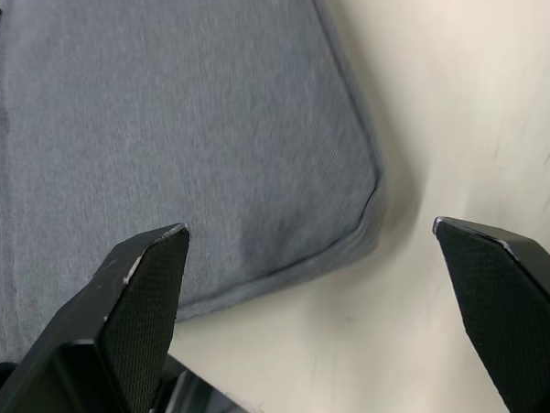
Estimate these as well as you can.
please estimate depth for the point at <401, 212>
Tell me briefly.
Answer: That's 12.6 centimeters.
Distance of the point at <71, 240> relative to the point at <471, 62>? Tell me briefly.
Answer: My estimate is 17.9 centimeters.
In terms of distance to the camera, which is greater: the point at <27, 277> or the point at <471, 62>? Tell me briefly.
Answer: Probably the point at <27, 277>.
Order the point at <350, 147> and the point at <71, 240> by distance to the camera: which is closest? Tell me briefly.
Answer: The point at <350, 147>, it seems.
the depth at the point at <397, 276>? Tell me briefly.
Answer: Its depth is about 12.7 centimeters.
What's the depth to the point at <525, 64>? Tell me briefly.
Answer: 11.8 centimeters or so.
